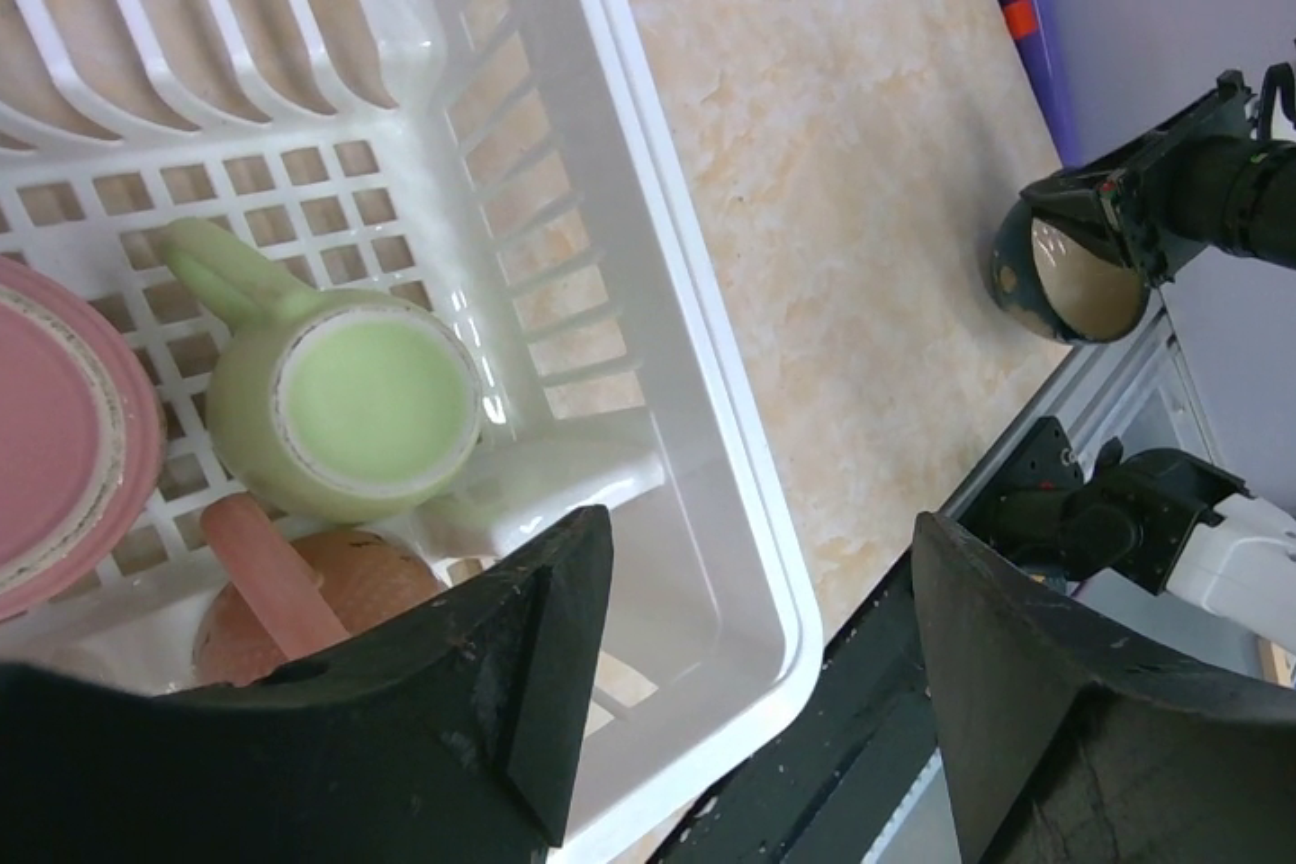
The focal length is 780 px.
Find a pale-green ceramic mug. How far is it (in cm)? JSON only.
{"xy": [342, 387], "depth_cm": 22.0}
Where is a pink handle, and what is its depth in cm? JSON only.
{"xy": [269, 571], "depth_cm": 20.6}
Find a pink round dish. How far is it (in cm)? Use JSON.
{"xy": [67, 395], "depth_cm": 17.3}
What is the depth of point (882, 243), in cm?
51.1
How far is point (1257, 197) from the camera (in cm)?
37.8
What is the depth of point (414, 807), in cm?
6.7
